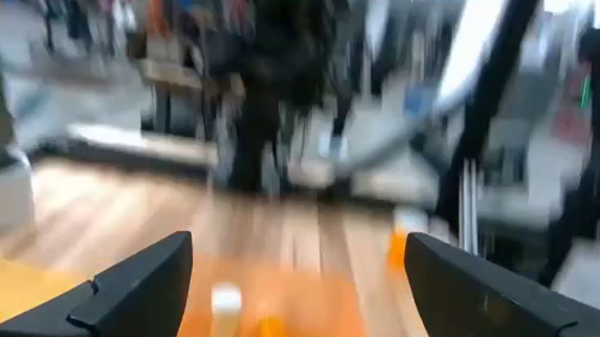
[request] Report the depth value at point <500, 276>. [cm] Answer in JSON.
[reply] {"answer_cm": 8.0}
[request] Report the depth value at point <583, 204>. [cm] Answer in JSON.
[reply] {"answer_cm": 73.1}
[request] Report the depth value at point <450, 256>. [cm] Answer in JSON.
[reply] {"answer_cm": 9.0}
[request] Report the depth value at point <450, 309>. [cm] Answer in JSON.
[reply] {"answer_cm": 8.7}
